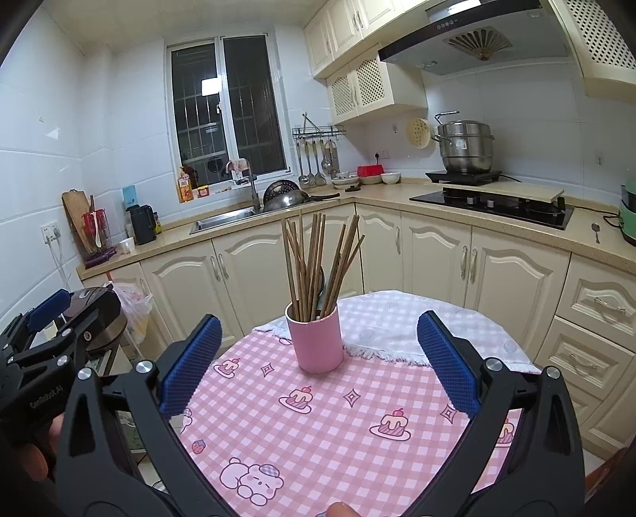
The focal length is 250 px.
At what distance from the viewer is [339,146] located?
6.380 ft

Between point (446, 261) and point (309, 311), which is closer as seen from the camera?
point (309, 311)

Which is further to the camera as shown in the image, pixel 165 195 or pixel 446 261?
pixel 165 195

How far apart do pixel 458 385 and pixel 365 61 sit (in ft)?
5.72

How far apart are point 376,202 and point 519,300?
33.67 inches

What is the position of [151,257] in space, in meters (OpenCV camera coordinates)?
(-0.867, 0.065, 1.042)

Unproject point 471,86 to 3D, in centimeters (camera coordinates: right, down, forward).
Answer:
(85.9, -90.0, 98.4)

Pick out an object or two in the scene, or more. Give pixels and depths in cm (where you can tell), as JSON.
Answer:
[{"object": "spoon", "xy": [596, 229]}, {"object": "cup", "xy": [316, 338], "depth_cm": 33.8}, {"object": "white fringed cloth", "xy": [398, 326], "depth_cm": 43.6}]

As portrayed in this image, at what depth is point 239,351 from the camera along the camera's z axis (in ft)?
1.42

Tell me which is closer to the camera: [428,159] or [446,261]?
[446,261]

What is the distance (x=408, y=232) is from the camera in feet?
3.67

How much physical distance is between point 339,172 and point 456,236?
4.253 feet

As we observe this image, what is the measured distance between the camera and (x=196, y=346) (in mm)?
85

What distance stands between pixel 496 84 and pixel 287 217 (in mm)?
1405

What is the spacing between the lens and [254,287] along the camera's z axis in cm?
132.5

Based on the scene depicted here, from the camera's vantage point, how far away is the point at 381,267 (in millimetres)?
1409

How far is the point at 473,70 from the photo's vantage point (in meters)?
0.91

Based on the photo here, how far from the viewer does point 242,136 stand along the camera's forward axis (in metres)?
1.69
